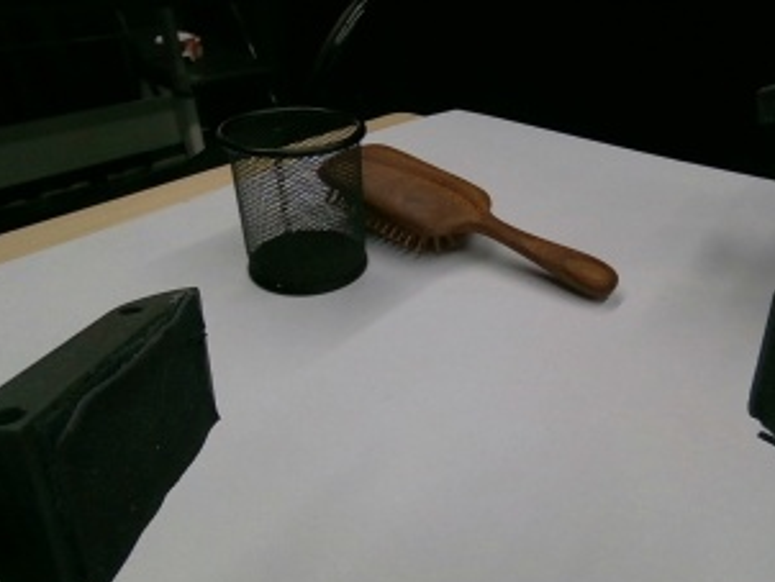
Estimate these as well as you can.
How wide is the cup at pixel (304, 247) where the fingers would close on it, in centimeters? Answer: Around 7.7cm
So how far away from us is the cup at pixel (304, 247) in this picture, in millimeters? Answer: Around 348mm
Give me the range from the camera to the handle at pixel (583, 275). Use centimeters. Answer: Around 36.2cm
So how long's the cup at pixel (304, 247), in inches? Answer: Around 4.9in
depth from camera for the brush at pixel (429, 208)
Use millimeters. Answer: Around 396mm
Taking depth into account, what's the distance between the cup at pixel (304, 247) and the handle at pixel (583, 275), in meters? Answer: Around 0.179m
